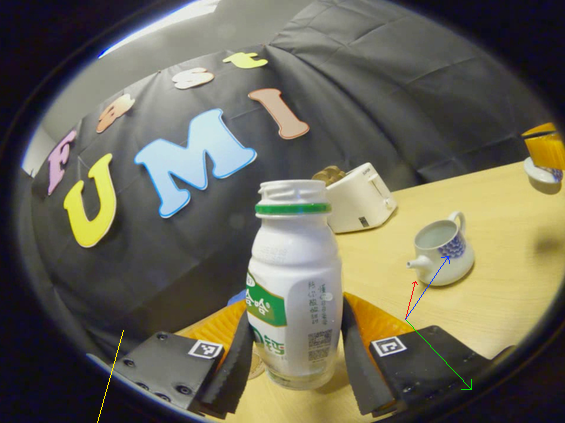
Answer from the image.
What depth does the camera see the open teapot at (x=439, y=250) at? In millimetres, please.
157 millimeters
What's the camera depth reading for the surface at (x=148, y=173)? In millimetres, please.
502 millimeters
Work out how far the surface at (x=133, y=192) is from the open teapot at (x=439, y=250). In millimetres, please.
767 millimeters
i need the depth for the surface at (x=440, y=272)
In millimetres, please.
159 millimeters
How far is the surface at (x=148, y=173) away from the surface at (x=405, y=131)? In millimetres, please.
958 millimeters
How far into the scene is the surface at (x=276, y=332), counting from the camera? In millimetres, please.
83 millimeters
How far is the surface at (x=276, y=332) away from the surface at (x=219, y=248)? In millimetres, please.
487 millimeters
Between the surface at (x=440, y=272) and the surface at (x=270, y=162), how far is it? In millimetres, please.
571 millimeters
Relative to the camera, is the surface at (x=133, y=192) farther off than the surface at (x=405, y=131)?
No
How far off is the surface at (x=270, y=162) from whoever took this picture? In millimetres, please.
604 millimeters
